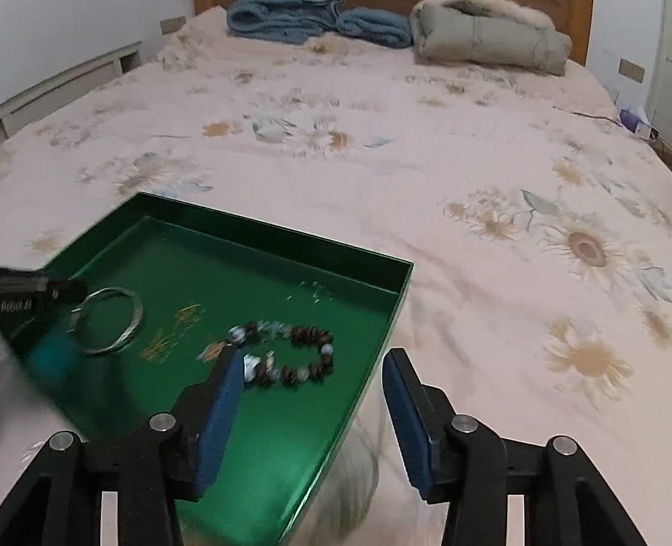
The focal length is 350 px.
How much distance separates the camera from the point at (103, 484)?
0.058 m
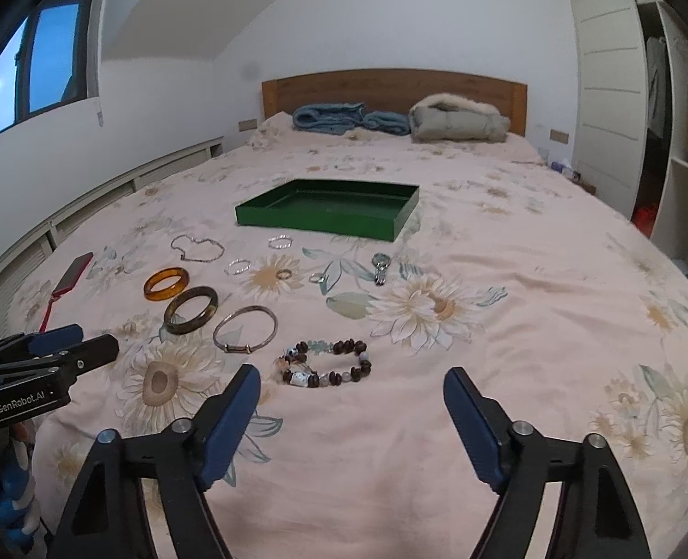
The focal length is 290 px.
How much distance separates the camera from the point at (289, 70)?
1.652 m
